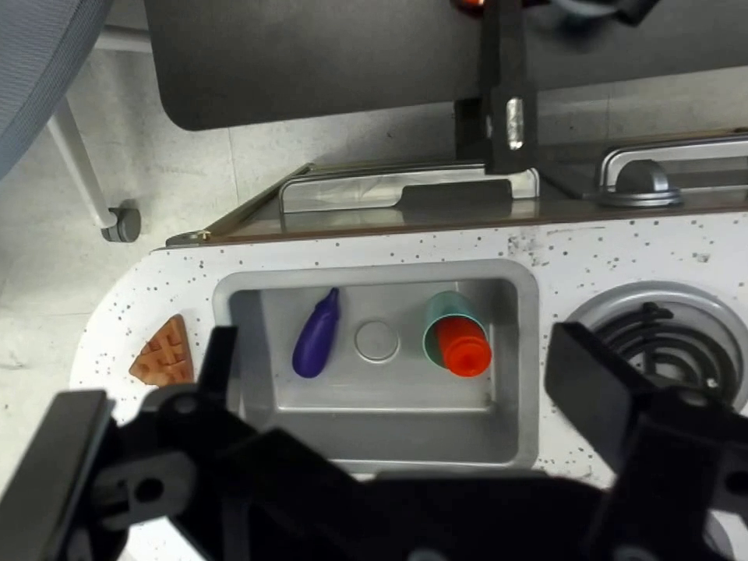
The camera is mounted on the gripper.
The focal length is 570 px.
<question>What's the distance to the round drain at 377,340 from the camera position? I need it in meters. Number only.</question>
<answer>0.53</answer>
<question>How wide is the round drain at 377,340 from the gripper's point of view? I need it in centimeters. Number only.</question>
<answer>4</answer>
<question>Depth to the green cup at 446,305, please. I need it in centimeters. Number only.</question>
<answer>47</answer>
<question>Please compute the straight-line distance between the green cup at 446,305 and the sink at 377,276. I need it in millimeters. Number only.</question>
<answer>72</answer>
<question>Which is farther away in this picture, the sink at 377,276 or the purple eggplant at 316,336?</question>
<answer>purple eggplant</answer>
